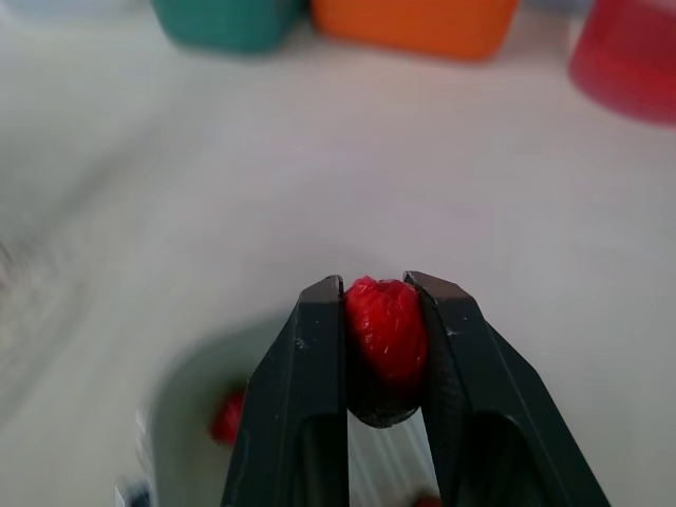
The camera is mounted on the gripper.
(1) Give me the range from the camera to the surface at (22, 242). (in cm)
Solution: around 30.0 centimeters
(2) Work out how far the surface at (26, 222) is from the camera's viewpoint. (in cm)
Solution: around 31.1 centimeters
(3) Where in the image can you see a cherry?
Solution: (385, 329)
